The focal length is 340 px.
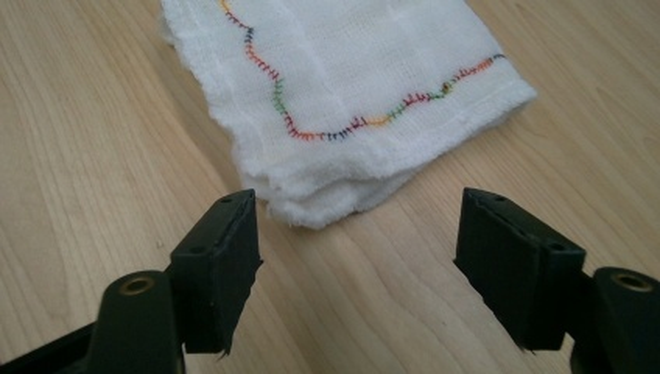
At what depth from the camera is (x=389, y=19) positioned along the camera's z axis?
6.39 inches

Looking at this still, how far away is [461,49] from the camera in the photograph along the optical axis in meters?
0.165

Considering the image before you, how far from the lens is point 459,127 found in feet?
0.517

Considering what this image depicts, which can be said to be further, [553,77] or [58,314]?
[553,77]

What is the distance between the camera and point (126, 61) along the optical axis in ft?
0.532

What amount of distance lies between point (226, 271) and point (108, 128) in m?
0.116

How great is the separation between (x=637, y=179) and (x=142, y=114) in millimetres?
263

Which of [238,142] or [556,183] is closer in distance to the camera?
[238,142]

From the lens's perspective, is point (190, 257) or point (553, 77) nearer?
point (190, 257)

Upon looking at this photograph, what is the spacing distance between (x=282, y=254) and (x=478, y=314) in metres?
0.089

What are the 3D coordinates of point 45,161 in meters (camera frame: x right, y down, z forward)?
(-0.118, -0.011, 0.139)

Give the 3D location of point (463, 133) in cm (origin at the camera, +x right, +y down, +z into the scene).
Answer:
(6.3, -2.5, 15.8)

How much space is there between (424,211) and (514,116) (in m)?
0.085

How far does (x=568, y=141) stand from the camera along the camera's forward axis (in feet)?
0.627

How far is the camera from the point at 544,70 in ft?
0.684

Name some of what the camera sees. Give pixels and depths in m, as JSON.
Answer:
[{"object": "cloth", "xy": [351, 94], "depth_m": 0.151}]

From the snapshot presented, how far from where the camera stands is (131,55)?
0.164 metres

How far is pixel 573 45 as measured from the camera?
0.222m
